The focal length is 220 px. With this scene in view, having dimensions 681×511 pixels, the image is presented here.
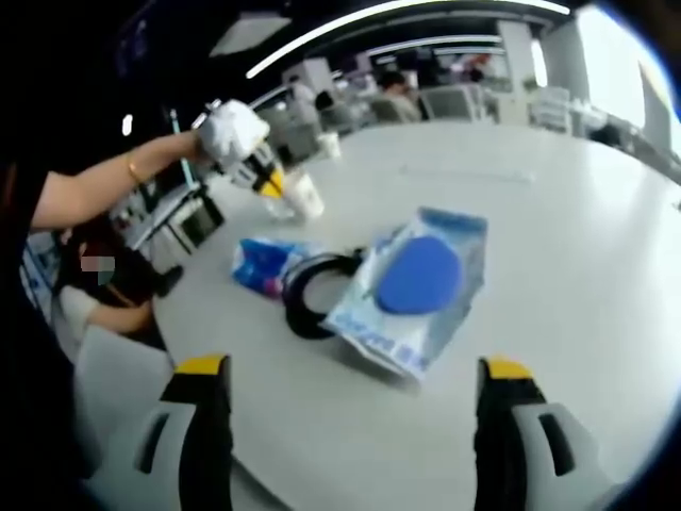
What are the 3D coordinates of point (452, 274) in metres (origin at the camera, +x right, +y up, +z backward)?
(0.105, -0.015, -0.214)

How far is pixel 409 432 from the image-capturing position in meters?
0.133

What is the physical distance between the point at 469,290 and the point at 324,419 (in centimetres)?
18.1

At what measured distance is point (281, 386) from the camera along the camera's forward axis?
19.3 centimetres

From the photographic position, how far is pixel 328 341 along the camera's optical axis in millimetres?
220

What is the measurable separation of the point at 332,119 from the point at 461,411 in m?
3.165

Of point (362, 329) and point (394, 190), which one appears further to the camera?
point (394, 190)

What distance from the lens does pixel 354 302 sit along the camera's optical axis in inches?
8.41

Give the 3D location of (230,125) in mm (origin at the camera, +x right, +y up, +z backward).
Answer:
(-130, 146, -189)

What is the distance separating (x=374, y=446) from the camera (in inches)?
5.19

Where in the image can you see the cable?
[309,293]

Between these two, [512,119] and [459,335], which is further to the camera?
[512,119]

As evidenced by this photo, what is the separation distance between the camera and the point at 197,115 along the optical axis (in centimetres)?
340.2

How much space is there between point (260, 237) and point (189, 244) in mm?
1455

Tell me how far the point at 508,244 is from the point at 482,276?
0.084 meters

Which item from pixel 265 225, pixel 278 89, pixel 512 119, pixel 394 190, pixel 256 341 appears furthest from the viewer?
pixel 278 89

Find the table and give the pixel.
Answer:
(596, 277)

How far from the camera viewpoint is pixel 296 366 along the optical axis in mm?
207

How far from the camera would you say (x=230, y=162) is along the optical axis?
0.233 metres
